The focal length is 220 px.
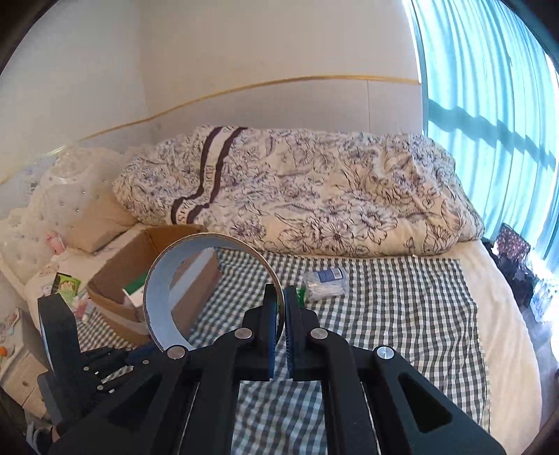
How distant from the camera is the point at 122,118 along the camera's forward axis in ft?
3.943

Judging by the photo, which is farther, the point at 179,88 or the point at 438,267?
the point at 179,88

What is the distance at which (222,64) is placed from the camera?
108.5cm

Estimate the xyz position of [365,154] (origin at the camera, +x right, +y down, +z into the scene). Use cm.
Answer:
(30.5, -28.6, 68.4)

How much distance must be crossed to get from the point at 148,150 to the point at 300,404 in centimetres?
133.2

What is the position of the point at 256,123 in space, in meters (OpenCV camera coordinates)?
(-0.144, -0.713, 1.243)

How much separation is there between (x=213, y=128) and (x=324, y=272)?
2.870 feet

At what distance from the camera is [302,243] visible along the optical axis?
1.870ft

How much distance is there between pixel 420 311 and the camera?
0.347 m

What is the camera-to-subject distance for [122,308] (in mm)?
269

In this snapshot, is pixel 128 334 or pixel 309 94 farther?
pixel 309 94

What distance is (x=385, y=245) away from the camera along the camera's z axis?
49.8 centimetres

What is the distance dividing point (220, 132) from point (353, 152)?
0.620m

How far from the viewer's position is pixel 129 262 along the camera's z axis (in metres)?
0.466

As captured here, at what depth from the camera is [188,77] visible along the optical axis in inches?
46.63

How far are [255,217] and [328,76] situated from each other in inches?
38.79

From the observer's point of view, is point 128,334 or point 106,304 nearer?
point 106,304

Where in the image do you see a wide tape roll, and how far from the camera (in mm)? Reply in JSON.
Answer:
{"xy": [164, 298], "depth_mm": 113}
